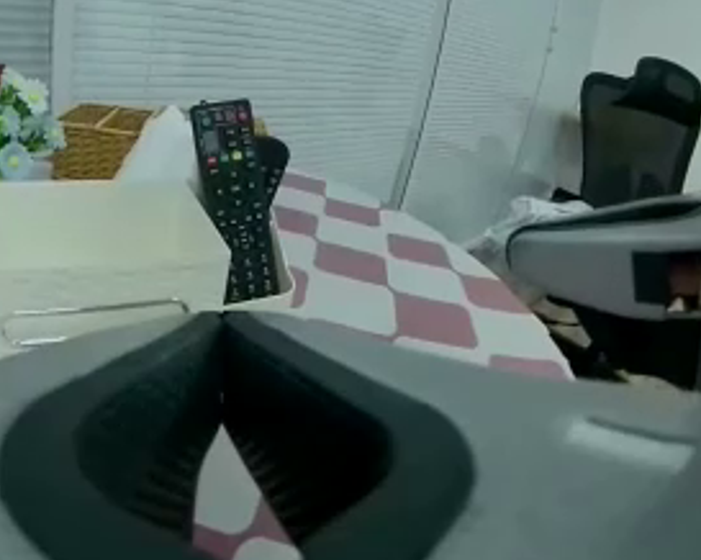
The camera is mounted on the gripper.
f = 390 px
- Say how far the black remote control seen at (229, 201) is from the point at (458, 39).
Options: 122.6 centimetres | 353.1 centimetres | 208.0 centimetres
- 122.6 centimetres
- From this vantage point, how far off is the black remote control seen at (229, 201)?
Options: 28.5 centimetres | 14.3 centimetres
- 28.5 centimetres
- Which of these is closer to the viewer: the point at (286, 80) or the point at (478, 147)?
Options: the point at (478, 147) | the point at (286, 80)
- the point at (286, 80)
